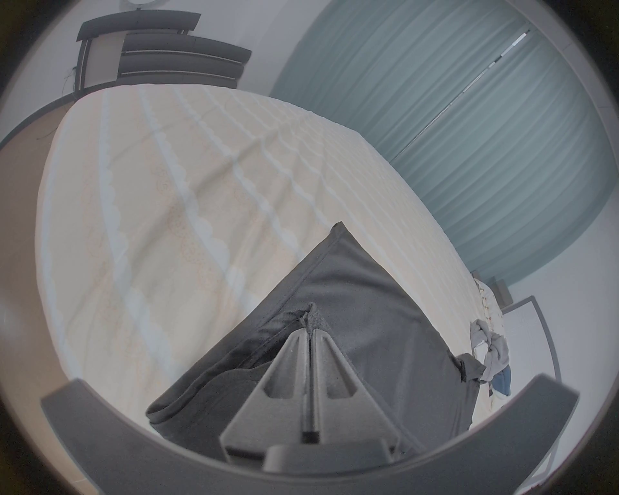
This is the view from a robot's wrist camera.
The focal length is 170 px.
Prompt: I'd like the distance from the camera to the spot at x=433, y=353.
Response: 20.6 cm

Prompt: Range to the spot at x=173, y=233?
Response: 11.7 cm

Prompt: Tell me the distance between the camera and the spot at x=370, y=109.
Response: 117.1 cm

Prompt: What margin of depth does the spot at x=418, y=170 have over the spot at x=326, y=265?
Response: 100.2 cm

